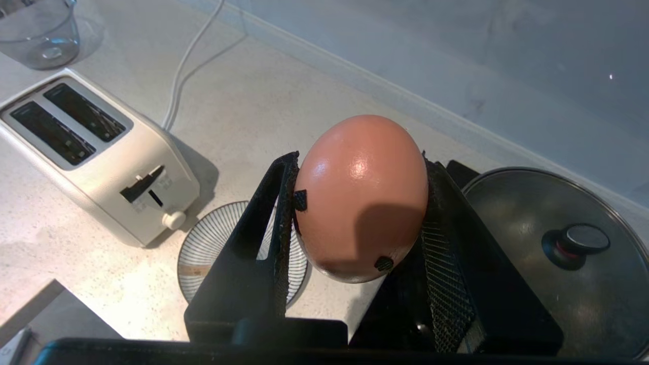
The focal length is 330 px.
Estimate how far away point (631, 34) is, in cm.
38.7
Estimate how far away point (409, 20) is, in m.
0.539
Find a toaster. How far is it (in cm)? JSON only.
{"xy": [97, 152], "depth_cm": 37.9}
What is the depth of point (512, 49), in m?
0.477
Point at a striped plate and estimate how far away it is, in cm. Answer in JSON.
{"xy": [203, 253], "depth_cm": 47.6}
